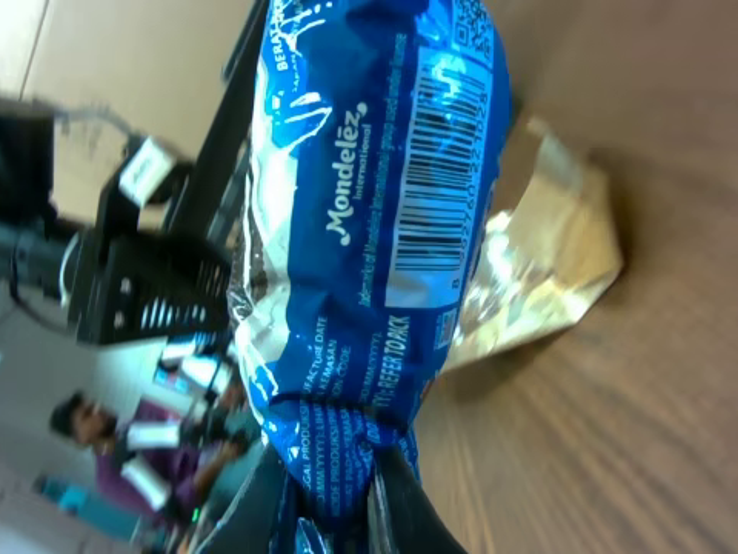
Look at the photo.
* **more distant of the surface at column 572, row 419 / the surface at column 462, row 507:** The surface at column 462, row 507
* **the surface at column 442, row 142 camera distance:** 2.9 inches
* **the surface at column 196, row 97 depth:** 34.6 inches
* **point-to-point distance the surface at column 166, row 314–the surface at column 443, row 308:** 10.0 inches
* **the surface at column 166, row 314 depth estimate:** 11.7 inches
